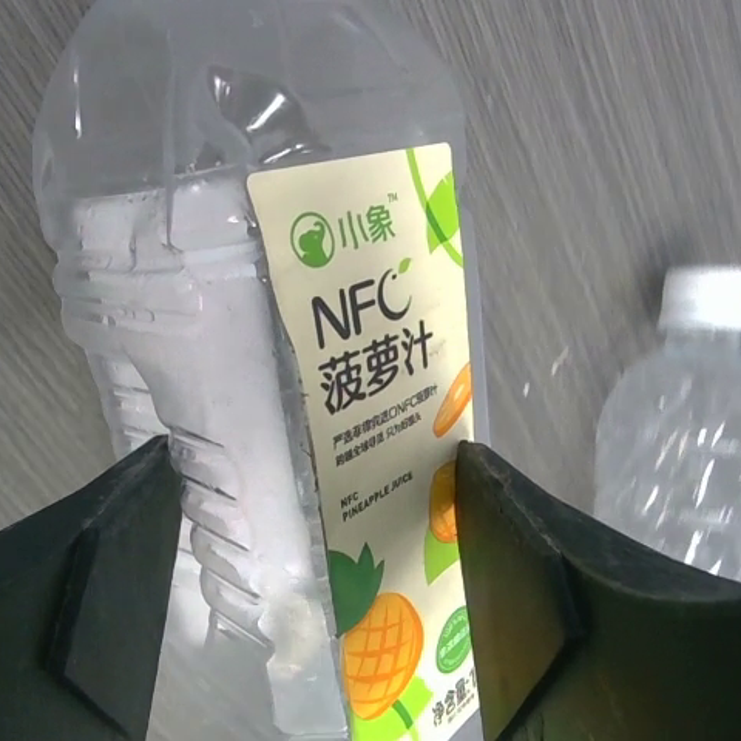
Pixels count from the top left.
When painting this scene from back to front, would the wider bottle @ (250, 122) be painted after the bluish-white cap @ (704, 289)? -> Yes
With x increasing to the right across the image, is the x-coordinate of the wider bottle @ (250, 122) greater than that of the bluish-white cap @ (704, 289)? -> No
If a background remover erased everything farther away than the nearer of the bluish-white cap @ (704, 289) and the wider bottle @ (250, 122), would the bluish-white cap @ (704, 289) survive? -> No
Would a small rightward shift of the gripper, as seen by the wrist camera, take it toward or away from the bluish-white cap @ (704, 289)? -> Toward
